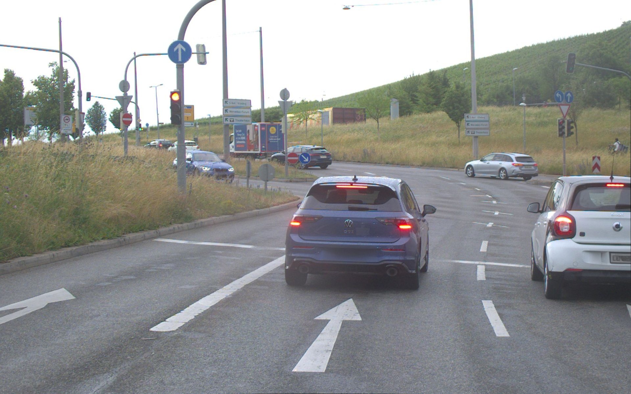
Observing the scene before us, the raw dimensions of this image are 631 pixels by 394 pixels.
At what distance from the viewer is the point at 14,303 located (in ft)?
41.4

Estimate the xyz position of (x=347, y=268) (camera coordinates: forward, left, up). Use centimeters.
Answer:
(1403, -42, -93)

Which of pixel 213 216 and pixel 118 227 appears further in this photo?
pixel 213 216

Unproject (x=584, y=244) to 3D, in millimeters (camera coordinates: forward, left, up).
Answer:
(13388, -3227, -606)

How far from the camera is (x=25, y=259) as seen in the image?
1644cm

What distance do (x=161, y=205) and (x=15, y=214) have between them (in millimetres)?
6692

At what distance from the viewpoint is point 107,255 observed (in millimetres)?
18593

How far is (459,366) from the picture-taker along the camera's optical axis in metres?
9.11

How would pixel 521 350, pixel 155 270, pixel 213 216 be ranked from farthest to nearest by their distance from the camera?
pixel 213 216
pixel 155 270
pixel 521 350

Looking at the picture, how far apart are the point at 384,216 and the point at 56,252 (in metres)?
5.92

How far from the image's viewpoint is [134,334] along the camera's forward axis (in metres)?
10.3

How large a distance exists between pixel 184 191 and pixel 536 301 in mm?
13279

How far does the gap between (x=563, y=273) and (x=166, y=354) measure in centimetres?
582

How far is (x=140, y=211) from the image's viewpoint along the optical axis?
2123cm

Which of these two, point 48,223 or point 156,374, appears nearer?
point 156,374

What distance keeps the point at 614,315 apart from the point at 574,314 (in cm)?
50

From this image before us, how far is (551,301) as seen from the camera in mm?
13646

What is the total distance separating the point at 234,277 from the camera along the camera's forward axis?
15594 mm

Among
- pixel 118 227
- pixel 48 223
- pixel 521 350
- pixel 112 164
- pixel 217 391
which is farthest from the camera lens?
pixel 112 164

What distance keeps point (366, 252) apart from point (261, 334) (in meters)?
3.66

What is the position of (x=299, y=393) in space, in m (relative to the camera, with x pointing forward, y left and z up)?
(7.77, 0.10, -1.38)

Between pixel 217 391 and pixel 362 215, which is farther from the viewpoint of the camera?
pixel 362 215

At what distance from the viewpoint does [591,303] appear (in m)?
13.4
